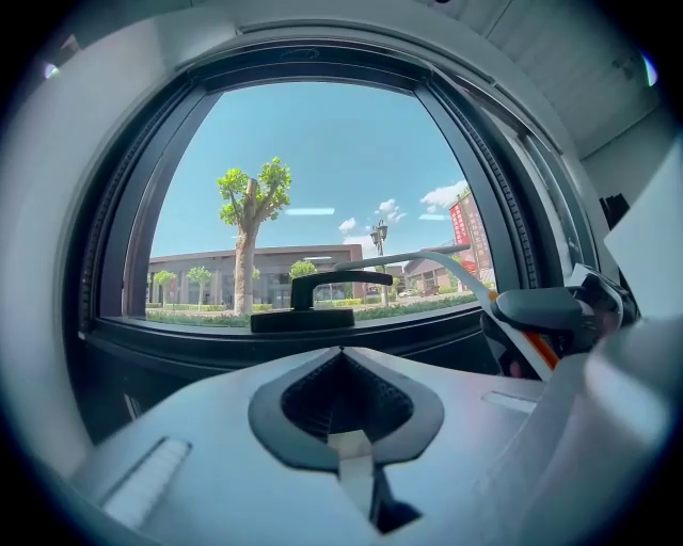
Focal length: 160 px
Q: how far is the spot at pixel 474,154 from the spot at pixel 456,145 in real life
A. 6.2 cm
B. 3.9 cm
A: A
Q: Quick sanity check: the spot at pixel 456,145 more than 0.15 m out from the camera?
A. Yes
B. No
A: A
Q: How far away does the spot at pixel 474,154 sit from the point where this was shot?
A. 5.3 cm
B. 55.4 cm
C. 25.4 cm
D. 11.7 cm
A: C
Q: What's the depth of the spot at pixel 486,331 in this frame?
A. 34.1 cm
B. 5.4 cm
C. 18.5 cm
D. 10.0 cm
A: D
